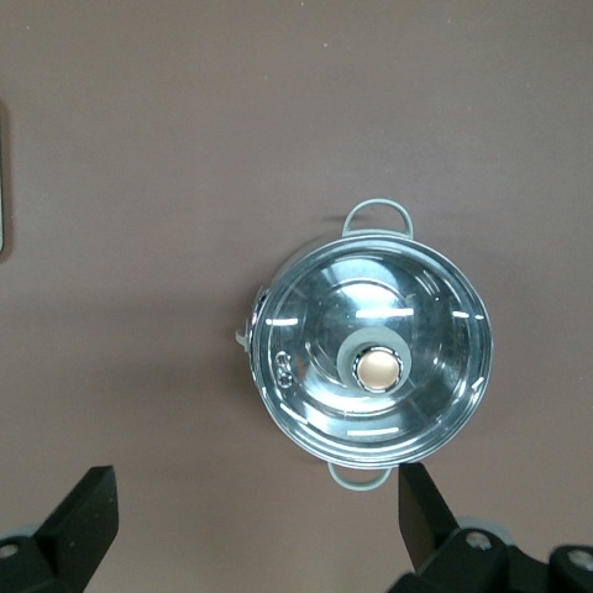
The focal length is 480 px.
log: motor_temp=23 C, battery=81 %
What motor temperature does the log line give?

23 C

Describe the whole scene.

A round pot with a shiny lid sits on a plain brownish surface, seen from above. It has two looped handles and a knob in the middle of the lid. Dark gripper fingers reach in from the bottom corners, and part of another object shows at the left edge.

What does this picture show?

It shows a lidded pot on a plain brownish surface, viewed from above with black gripper fingers at the bottom.

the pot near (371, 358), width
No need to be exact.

around 9 inches

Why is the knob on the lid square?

The knob isn't square; it's round.

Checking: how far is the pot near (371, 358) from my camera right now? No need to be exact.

around 17 inches

